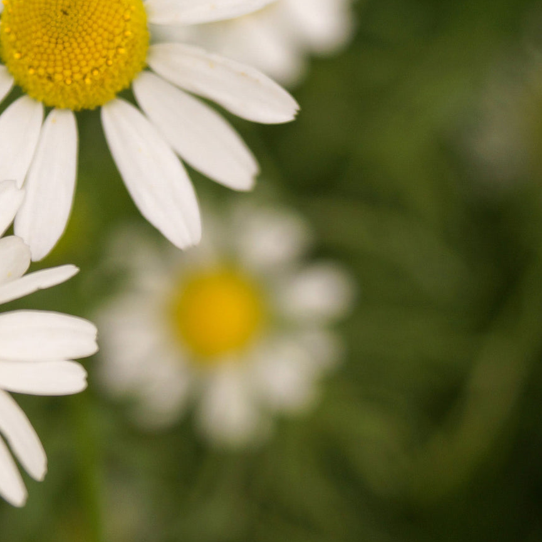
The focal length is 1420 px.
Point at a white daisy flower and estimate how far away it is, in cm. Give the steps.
Position in the image: (223, 324)
Endpoints: (103, 377), (344, 273)
Size in the image = √((344 - 103)² + (377 - 273)²) = 262 px
Real size ≈ 2.7 cm
Distance from the camera = focal length × real size / size in the image = 1420 × 2.7 / 262 = 14.6 cm
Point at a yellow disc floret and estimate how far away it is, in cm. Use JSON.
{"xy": [73, 34], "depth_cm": 7.8}
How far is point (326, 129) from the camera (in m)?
0.154
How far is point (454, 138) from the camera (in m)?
0.175
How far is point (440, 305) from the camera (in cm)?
16.1
